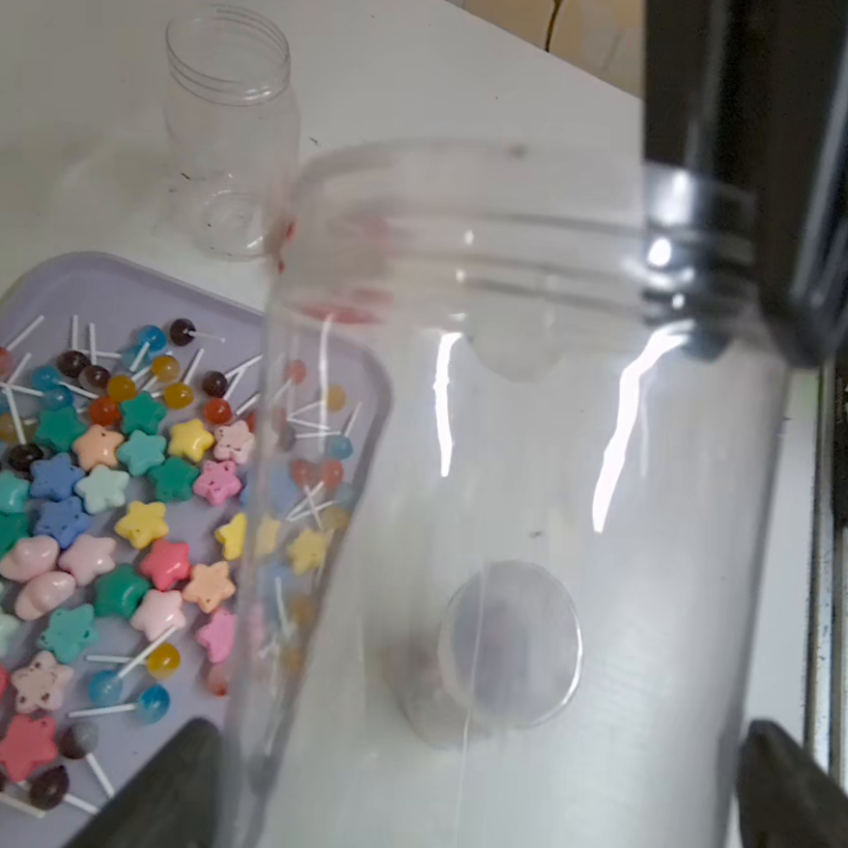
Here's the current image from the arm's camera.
Prompt: Compared with 0.04 m, is the jar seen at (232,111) narrower?
Response: no

Prompt: Keeping the camera still, which direction would the jar have to move to be centred left-to-right in the image? Answer left or right.
Response: right

